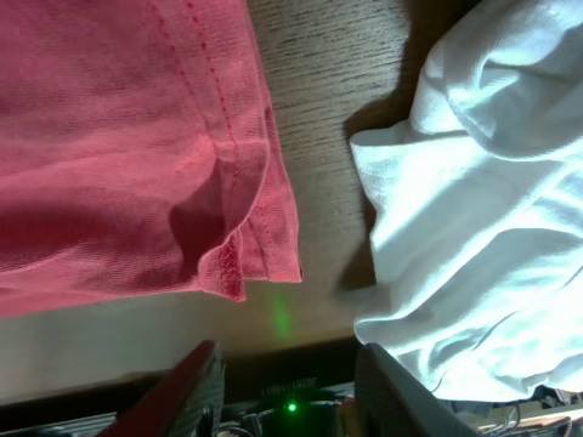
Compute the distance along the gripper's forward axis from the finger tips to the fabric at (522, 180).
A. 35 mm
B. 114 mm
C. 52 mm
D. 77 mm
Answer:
A
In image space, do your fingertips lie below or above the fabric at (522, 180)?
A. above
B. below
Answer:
B
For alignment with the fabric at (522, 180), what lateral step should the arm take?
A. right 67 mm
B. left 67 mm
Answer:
A
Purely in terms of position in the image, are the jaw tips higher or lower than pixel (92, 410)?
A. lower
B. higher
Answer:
B
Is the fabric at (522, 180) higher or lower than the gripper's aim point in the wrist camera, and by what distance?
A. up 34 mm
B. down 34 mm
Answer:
A
